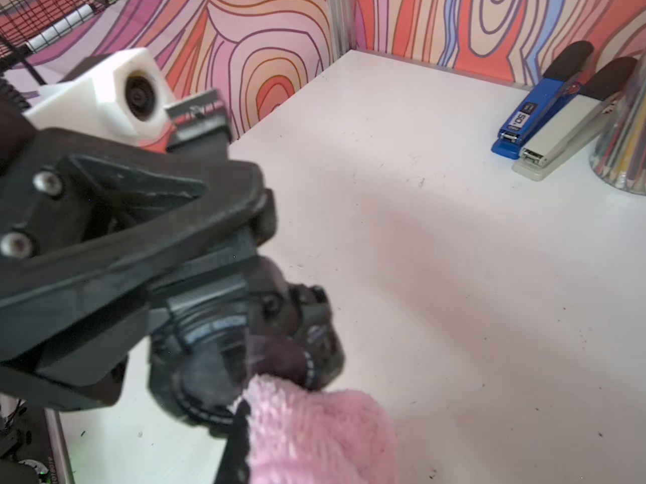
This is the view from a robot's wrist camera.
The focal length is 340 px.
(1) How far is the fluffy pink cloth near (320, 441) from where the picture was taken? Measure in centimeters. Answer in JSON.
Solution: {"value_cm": 7.2}
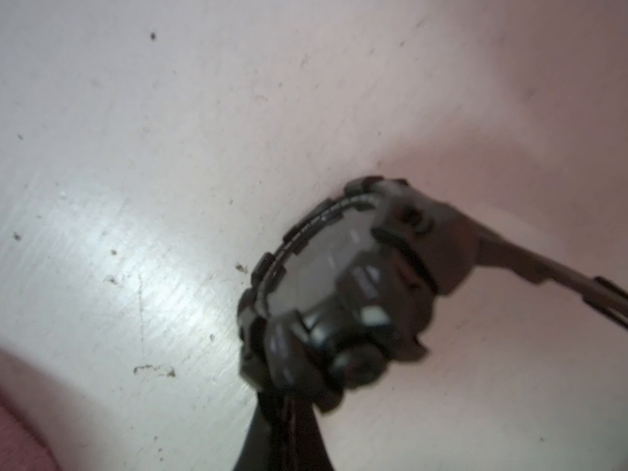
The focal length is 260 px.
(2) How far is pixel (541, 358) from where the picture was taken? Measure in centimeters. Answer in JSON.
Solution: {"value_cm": 11.0}
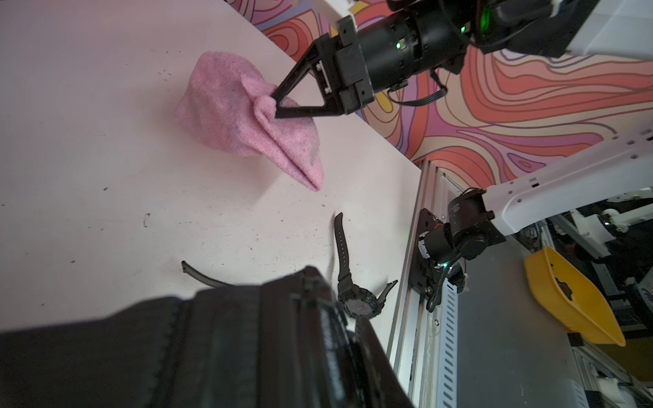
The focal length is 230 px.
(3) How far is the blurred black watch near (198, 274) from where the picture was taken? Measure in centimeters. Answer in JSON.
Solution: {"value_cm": 24.8}
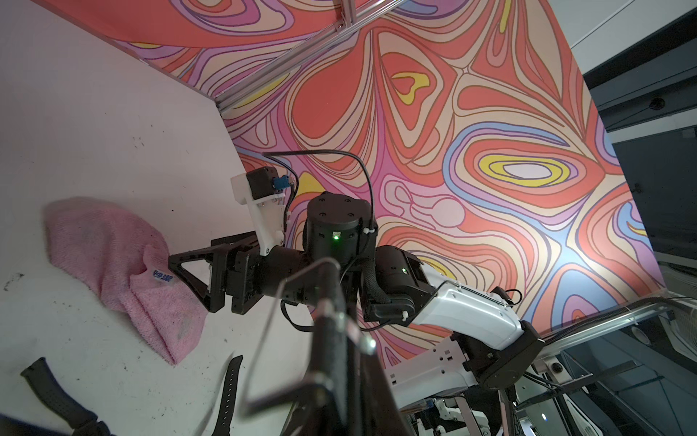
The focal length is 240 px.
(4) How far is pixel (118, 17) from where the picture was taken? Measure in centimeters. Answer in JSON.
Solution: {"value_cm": 43.4}
